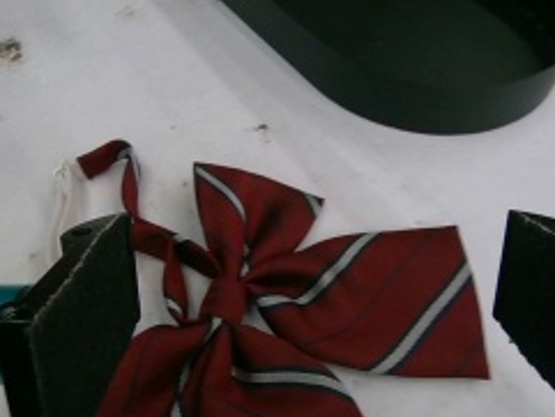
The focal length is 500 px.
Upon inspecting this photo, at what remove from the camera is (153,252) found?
19.7 cm

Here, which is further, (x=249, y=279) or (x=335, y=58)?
(x=335, y=58)

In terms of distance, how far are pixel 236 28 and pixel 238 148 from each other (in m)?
0.096

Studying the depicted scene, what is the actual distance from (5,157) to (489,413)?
0.230m

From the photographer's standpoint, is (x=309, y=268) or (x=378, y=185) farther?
(x=378, y=185)

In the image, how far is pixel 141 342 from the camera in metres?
0.162

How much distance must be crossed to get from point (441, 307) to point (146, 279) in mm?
112

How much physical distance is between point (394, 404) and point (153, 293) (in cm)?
9.7

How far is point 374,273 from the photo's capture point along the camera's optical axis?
19.3 centimetres

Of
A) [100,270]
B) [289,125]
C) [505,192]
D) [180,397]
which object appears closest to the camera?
[100,270]

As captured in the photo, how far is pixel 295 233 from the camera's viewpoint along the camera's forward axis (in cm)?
20.4

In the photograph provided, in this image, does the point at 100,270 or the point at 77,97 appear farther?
the point at 77,97

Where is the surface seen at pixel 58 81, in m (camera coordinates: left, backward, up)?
(0.117, -0.265, 0.067)

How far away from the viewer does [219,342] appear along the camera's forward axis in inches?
6.52

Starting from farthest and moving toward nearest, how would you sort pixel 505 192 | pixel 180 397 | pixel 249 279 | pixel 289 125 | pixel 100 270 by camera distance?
pixel 289 125
pixel 505 192
pixel 249 279
pixel 180 397
pixel 100 270

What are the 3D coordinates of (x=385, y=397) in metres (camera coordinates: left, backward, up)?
(-0.037, -0.172, -0.065)

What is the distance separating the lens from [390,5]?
313 millimetres

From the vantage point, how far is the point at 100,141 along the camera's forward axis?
24.0 cm

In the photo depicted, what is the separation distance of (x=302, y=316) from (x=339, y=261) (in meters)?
0.029

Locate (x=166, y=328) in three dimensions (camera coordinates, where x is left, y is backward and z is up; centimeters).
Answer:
(3.7, -16.6, -4.0)

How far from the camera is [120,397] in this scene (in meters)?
0.157

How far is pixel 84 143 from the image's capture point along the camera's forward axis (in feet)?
0.782
